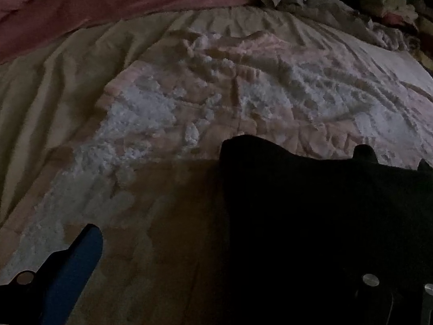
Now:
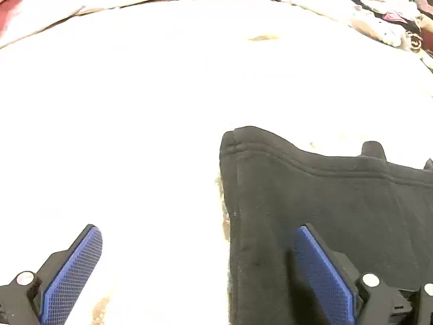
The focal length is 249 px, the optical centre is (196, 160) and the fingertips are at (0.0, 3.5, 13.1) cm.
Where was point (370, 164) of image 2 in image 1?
[359, 167]
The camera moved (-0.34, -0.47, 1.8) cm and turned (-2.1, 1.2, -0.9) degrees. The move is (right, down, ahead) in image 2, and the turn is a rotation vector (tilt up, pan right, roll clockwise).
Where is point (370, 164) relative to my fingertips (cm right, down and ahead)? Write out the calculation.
Match in image 1: (359, 167)
Lens distortion: too large to triangulate
Depth by eye ≈ 17.6 cm
Right of the camera ≈ 14.9 cm
Down from the camera ≈ 0.3 cm
Offset = (right, down, depth) − fingertips = (14.9, 0.3, 17.6) − (0.0, 3.5, 13.1) = (14.9, -3.2, 4.5) cm
Between the fingers? no
